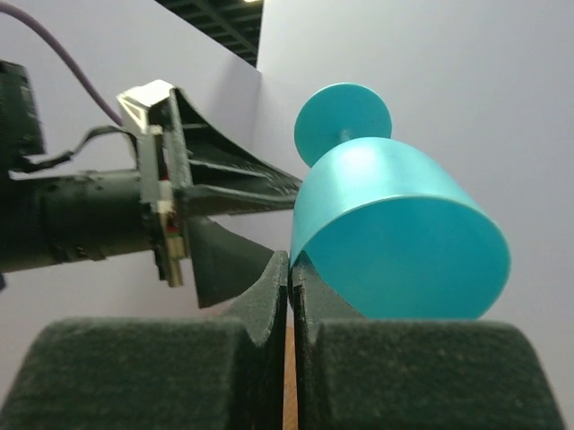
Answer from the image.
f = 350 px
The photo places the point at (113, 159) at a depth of 62 centimeters.
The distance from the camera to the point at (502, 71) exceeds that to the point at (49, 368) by 62 centimeters.
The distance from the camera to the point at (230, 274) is 27 centimeters.
